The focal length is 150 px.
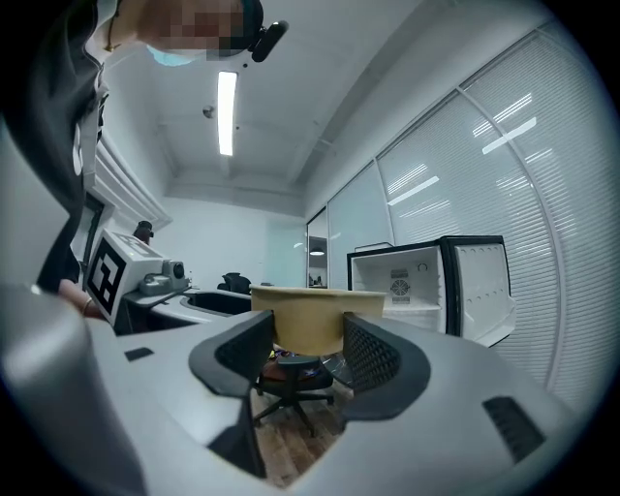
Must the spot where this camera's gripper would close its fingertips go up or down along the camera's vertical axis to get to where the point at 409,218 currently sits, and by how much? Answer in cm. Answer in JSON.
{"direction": "up", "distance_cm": 26.1}

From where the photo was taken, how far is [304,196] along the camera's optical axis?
338.0 cm

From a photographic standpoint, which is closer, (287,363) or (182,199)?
(287,363)

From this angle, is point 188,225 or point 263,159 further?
point 263,159

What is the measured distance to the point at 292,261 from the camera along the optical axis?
2891 mm

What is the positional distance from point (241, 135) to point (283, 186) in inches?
57.04

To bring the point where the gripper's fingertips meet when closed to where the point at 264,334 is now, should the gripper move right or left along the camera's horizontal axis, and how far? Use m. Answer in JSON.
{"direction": "left", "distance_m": 0.024}

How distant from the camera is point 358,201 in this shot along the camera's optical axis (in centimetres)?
169.0

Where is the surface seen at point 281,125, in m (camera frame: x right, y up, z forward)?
(-0.484, 1.920, 1.973)

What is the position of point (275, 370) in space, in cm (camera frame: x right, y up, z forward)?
(-21.1, -75.5, 69.5)

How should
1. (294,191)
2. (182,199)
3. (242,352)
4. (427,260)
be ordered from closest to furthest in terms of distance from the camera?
(242,352), (427,260), (182,199), (294,191)

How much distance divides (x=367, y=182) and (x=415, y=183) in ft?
2.024

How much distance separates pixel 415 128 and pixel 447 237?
1.263m

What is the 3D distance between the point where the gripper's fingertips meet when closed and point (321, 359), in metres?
0.639

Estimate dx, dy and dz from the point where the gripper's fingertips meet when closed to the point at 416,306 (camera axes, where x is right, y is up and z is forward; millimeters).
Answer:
(529, -262, 498)

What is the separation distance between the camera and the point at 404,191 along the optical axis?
1124 millimetres

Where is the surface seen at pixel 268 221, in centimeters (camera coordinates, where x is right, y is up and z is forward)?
(-86.9, 45.5, 291.0)

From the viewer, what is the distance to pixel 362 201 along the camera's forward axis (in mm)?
1627

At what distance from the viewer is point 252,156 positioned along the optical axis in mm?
2532

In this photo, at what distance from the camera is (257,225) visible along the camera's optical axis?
278.8 cm

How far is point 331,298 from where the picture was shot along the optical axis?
3.69 inches

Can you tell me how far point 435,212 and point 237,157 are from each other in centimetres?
326.4

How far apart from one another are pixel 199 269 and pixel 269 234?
145.1 cm

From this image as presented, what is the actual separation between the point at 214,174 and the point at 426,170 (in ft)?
11.722

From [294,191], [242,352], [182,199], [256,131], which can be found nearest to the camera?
[242,352]

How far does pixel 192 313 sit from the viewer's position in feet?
0.309
